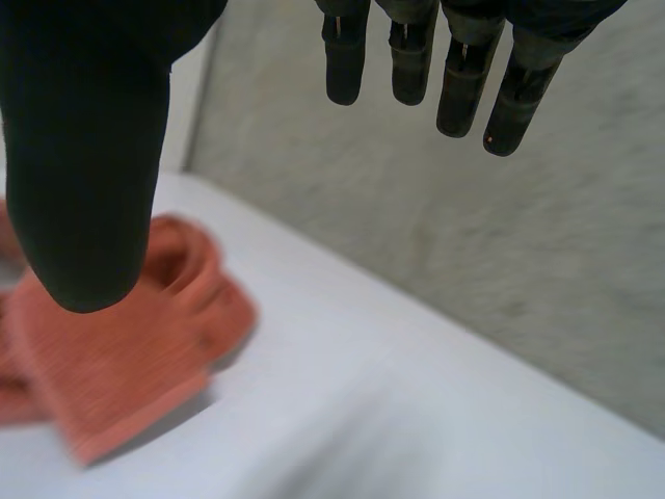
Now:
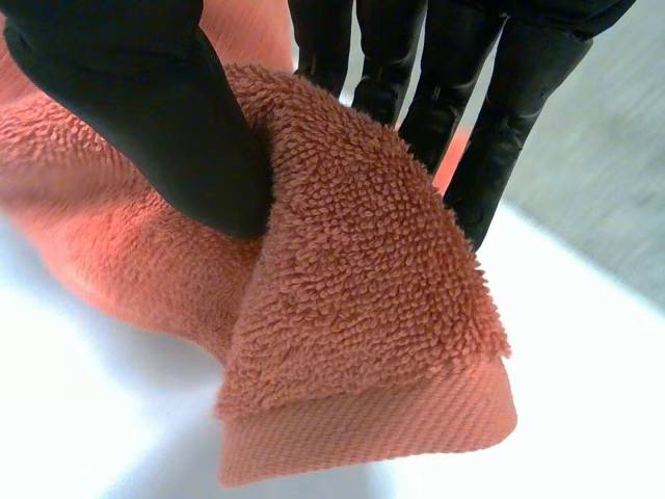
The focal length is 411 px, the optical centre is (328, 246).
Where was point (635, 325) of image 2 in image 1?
out of view
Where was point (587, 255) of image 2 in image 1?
[631, 414]
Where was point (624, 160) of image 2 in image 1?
[642, 326]
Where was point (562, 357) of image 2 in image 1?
out of view
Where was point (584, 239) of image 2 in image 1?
[624, 399]
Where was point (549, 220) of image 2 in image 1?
[585, 381]
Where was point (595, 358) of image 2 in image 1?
out of view
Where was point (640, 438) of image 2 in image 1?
out of view
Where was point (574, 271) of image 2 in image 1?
[624, 438]
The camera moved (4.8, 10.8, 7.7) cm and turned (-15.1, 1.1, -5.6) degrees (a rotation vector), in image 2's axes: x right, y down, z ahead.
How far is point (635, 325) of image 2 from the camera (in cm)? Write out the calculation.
Match in image 1: out of view, so can't triangulate
Estimated depth ≈ 46.1 cm
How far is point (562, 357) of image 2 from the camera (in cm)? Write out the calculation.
Match in image 1: out of view, so can't triangulate
Estimated depth ≈ 35.5 cm
